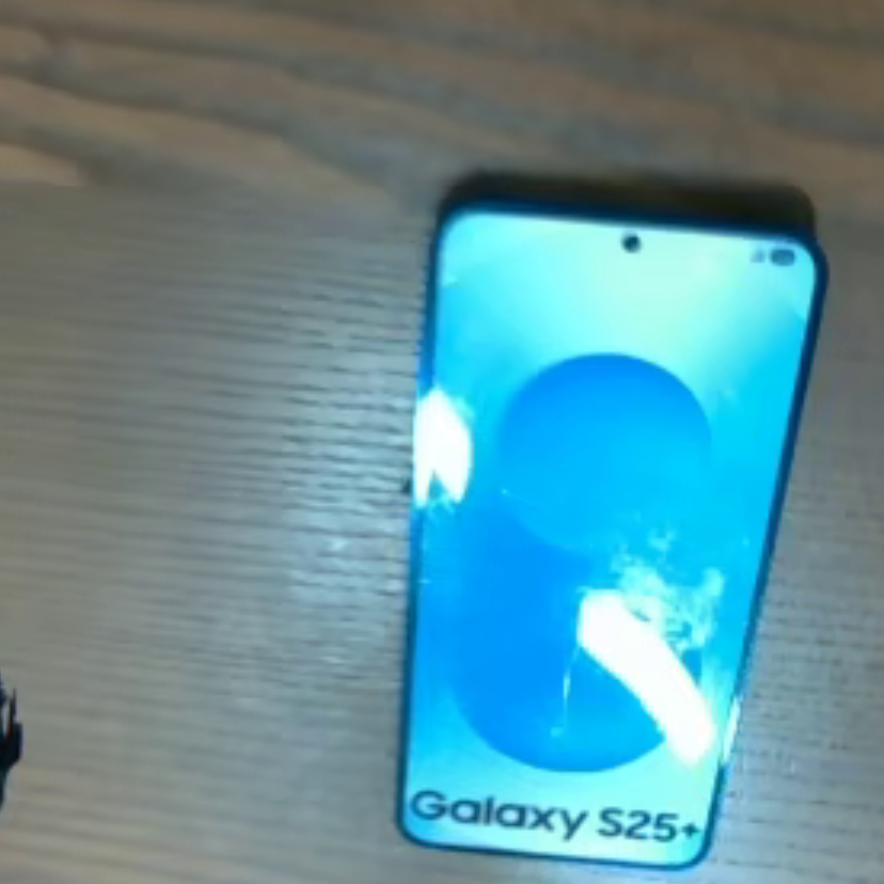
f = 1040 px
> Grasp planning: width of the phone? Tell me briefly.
The phone is roughly 7.6 centimetres across.
